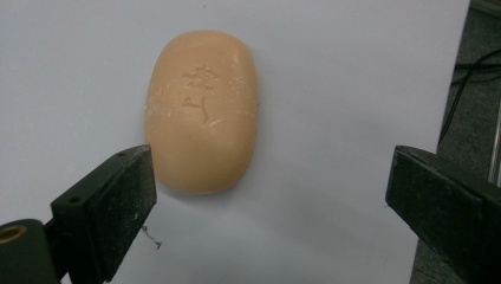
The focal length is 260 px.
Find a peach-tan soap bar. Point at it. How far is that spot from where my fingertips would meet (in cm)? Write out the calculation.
Where the fingertips would meet: pixel (270, 156), depth ~ 11.2 cm
Peach-tan soap bar: pixel (201, 110), depth ~ 11.9 cm
Forward = object depth - fingertip depth = 11.9 - 11.2 = 0.7 cm
Right of the fingertips ~ -3.1 cm
Down from the fingertips ~ -2.1 cm
Straight-line distance = sqrt(forward**2 + right**2 + down**2) = sqrt(0.7**2 + (-3.1)**2 + (-2.1)**2) = 3.8 cm
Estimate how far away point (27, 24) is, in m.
0.162
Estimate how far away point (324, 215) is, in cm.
13.4
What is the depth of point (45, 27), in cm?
16.2
